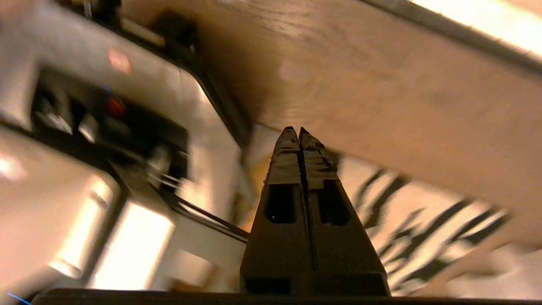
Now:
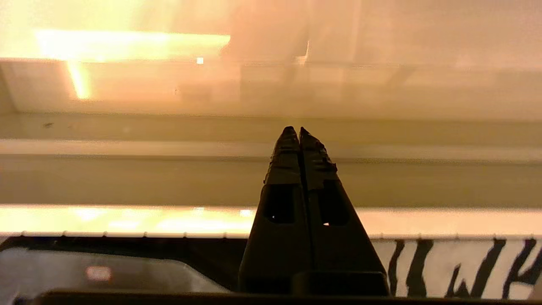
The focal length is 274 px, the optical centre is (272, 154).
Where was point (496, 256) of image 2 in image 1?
[453, 214]
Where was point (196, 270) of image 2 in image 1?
[204, 91]
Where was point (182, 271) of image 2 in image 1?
[191, 87]
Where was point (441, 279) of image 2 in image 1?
[397, 216]
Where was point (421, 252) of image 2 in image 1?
[393, 187]
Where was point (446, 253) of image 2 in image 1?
[413, 196]
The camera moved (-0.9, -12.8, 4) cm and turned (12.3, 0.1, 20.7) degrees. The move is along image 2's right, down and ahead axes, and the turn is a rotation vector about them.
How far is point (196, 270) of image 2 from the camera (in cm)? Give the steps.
Same point in image 1: (204, 91)
Lens distortion: small
With the camera's turn undone = (204, 91) rotated by (-12.3, -0.1, -20.7) degrees = (197, 177)
Disparity in y = 177 − 270 = -93 px
Pixels from centre = 177 − 154 = 23 px
Depth = (focal length × move down − pixels from centre × move ahead) / disparity = (274 × (-12.8) − 23 × 4) / (-93) = (-3507.2 − 92) / (-93) = -3599.2 / (-93) = 38.7 cm
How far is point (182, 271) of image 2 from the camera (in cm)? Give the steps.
Same point in image 1: (191, 87)
Lens distortion: small
With the camera's turn undone = (191, 87) rotated by (-12.3, -0.1, -20.7) degrees = (184, 178)
Disparity in y = 178 − 271 = -93 px
Pixels from centre = 178 − 154 = 24 px
Depth = (focal length × move down − pixels from centre × move ahead) / disparity = (274 × (-12.8) − 24 × 4) / (-93) = (-3507.2 − 96) / (-93) = -3603.2 / (-93) = 38.7 cm
